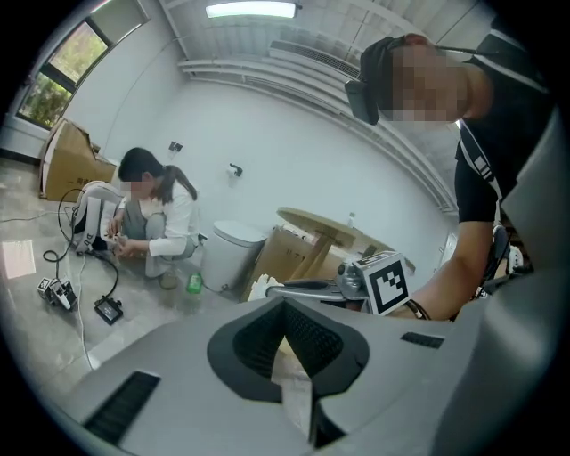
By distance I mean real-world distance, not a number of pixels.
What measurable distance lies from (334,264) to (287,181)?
3.651ft

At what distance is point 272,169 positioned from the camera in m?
1.521

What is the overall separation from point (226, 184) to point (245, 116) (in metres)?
0.988

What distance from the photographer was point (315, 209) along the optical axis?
1586mm

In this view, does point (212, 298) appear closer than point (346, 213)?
Yes

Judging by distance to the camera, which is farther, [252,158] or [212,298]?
[252,158]

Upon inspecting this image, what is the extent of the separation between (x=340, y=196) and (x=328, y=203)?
0.646 feet

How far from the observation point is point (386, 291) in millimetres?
133

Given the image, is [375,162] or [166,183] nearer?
[166,183]

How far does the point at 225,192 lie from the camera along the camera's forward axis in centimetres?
149.0

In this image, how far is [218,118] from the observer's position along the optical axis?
1.421 m

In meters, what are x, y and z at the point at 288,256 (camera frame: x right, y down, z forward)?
(0.026, 0.176, 0.820)

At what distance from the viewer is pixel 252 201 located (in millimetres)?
1523

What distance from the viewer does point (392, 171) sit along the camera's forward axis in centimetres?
163.9

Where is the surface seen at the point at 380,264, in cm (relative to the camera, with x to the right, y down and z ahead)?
(12.1, 4.6, 14.5)

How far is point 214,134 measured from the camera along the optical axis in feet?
4.696

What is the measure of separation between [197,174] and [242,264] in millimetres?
1338
